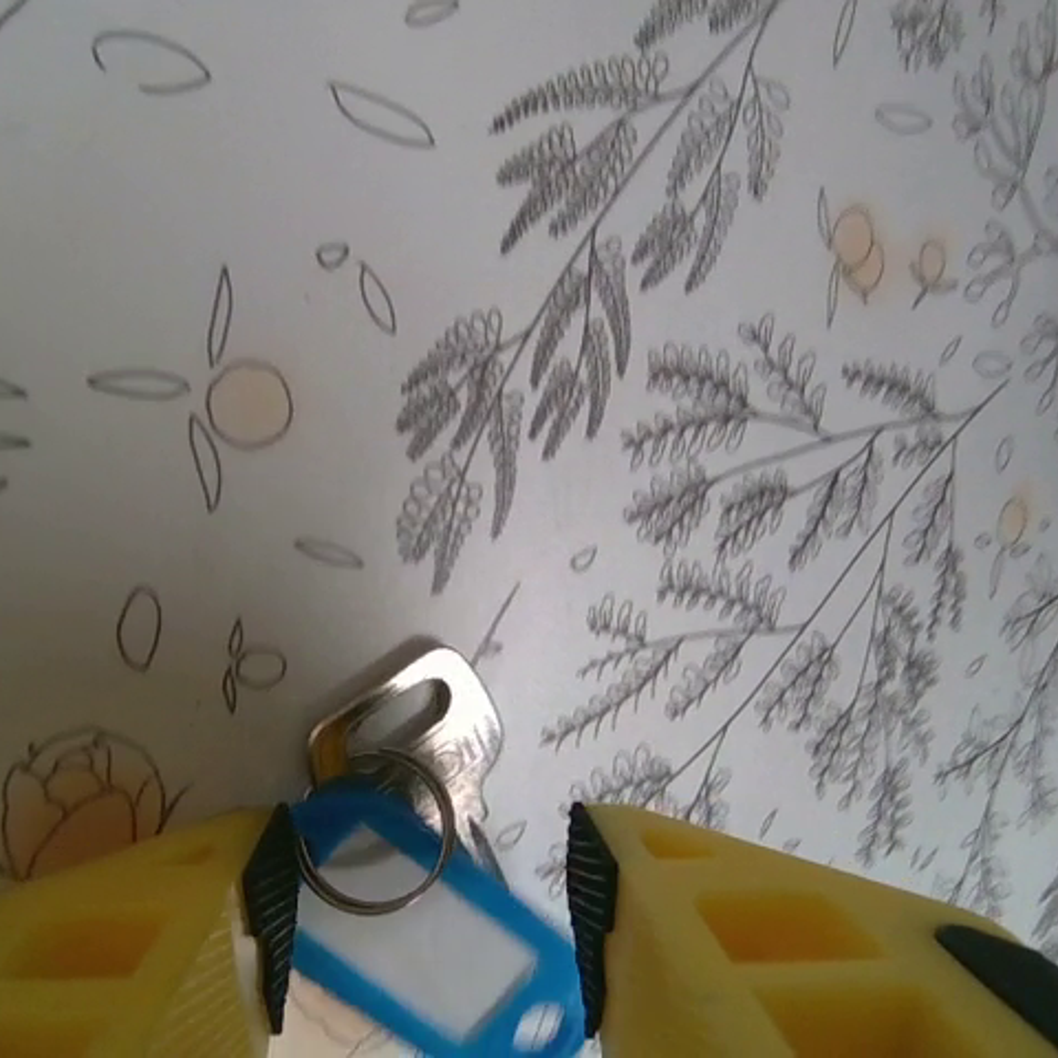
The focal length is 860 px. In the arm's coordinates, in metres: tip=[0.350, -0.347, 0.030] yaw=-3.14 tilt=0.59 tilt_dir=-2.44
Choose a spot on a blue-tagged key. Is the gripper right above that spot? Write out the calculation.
Blue-tagged key: at (441, 940)
Where the gripper would land: (391, 810)
Gap right in the image: about 0.008 m
Gap up in the image: about -0.019 m
Image right, in the arm's axes = (cos(yaw), sin(yaw)) = (cos(-3.14), sin(-3.14)) = (-1.000, -0.002)
Image up, in the arm's axes = (-sin(yaw), cos(yaw)) = (0.002, -1.000)
Move = gap right * image right + gap up * image up = 0.008 * (-1.000, -0.002) + (-0.019) * (0.002, -1.000) = (-0.008, 0.019) m
Goal = tip + move = (0.350, -0.347) + (-0.008, 0.019) = (0.342, -0.328) m
Length of the move = sqrt((-0.008)^2 + 0.019^2) = 0.021 m
Lined up (within 0.02 m)? 0.021 >= 0.02, so no
